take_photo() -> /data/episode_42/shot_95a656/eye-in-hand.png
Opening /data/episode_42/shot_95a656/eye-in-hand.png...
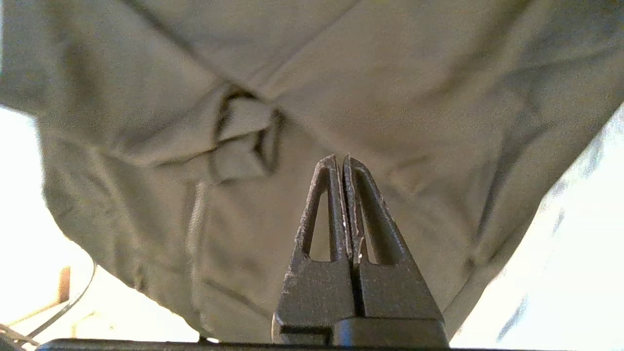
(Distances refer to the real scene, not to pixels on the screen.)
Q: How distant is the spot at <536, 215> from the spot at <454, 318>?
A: About 9.8 centimetres
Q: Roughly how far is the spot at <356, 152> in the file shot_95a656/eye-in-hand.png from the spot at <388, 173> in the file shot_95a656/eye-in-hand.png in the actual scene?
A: About 2.7 centimetres
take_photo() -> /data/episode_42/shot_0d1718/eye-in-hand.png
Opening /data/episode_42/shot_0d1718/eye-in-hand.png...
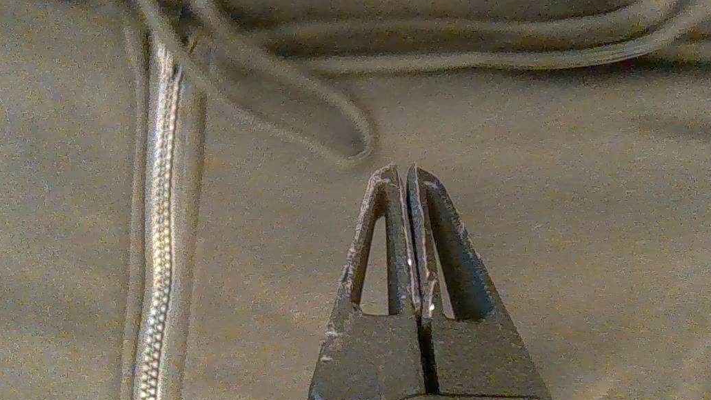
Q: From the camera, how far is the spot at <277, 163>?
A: About 18.0 centimetres
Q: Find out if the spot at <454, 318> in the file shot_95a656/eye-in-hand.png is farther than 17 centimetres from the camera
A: Yes
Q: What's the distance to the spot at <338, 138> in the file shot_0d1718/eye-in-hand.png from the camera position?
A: About 17.9 centimetres
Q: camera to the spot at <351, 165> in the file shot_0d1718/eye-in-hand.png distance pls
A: About 17.9 centimetres
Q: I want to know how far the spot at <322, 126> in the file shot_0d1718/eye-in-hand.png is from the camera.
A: About 17.9 centimetres
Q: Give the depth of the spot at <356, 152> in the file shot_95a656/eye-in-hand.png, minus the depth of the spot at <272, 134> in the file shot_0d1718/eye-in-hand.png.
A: 4.6 centimetres
